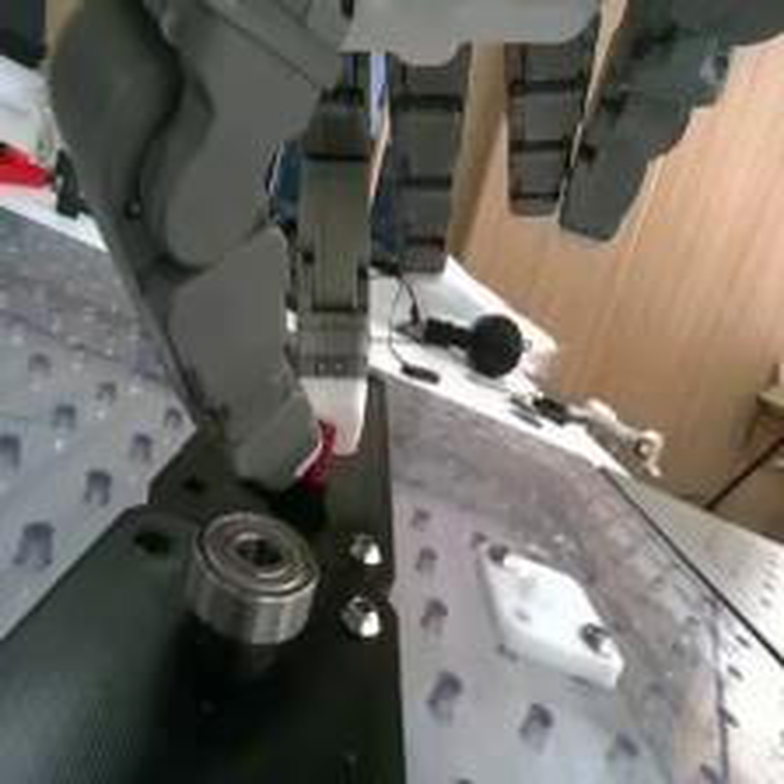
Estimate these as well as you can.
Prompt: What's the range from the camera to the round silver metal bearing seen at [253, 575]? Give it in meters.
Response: 0.085 meters

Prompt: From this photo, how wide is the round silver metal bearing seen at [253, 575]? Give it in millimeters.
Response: 22 millimeters

